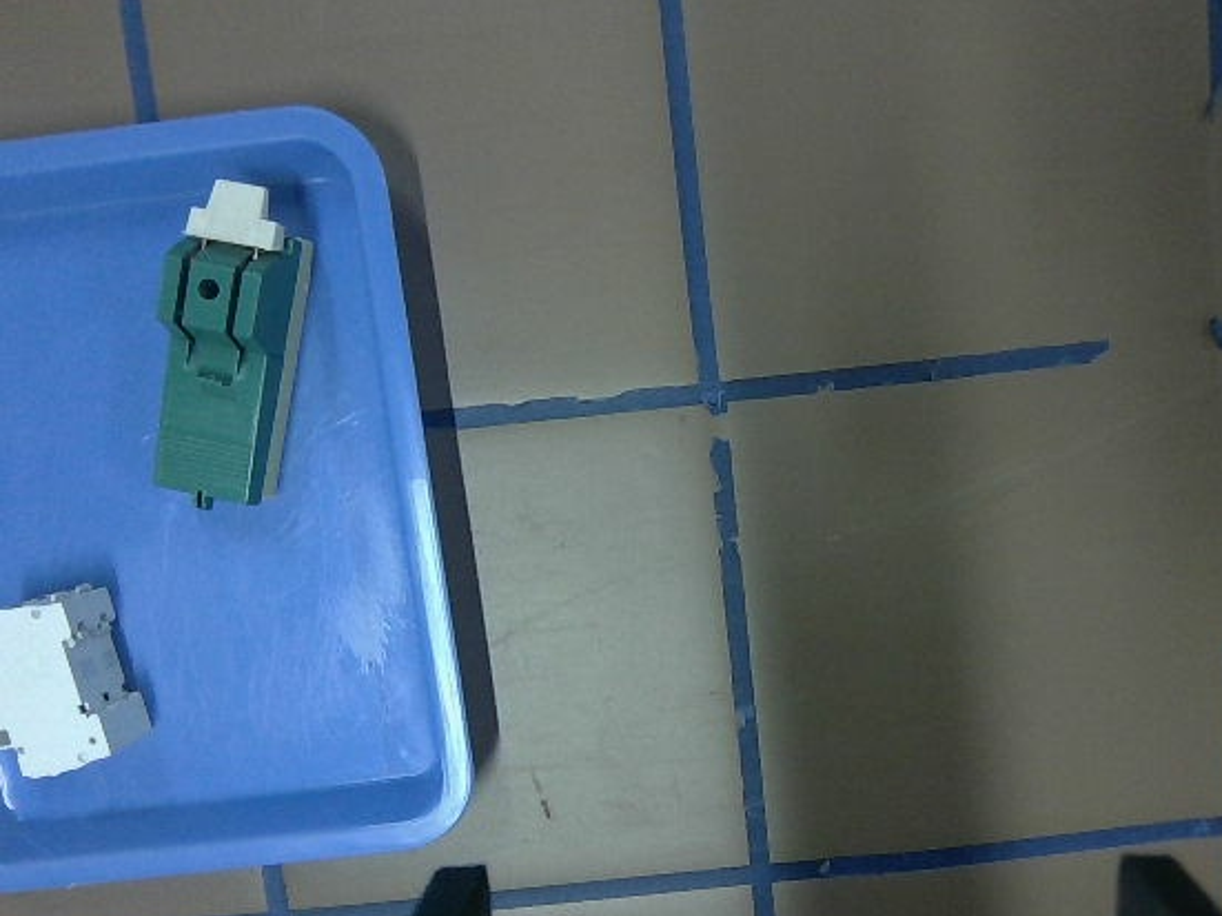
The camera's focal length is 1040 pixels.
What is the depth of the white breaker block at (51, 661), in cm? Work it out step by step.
True span ≈ 7.5 cm
Edge pixels: (33, 602), (84, 763)
Span in the image = sqrt((84 - 33)^2 + (763 - 602)^2) = 169 px
Distance = focal length * true span / span in the image = 1040 * 7.5 / 169 = 46.2 cm
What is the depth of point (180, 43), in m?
0.43
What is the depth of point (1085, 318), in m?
0.47
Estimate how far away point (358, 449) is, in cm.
46.8
